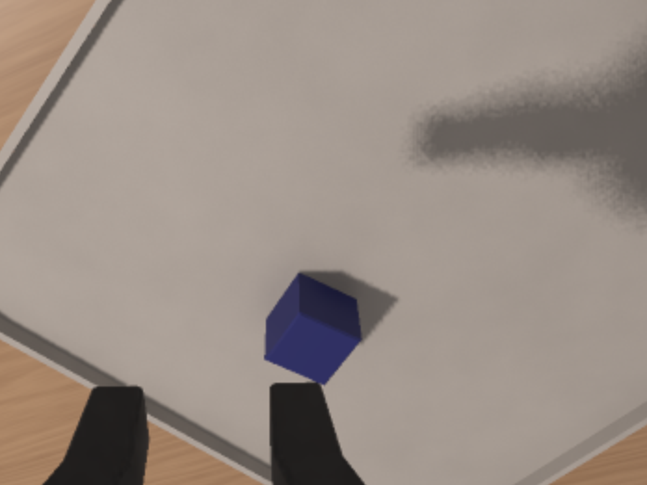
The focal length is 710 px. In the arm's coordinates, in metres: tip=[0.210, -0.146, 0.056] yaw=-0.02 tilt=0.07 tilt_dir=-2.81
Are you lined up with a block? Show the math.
Block: at (313, 329)
Spot straight below the gripper: (241, 152)
Gap right in the picture ~ 0.025 m
Gap up in the picture ~ -0.056 m
Picture right, in the arm's axes = (cos(yaw), sin(yaw)) = (cos(-0.02), sin(-0.02)) = (1.000, -0.020)
Picture up, in the arm's axes = (-sin(yaw), cos(yaw)) = (0.020, 1.000)
Move = gap right * picture right + gap up * picture up = 0.025 * (1.000, -0.020) + (-0.056) * (0.020, 1.000) = (0.024, -0.057) m
New position = tip + move = (0.210, -0.146) + (0.024, -0.057) = (0.234, -0.203) m
Distance to move = sqrt(0.024**2 + (-0.057)**2) = 0.062 m
Lined up (within 0.02 m)? 0.062 >= 0.02, so no
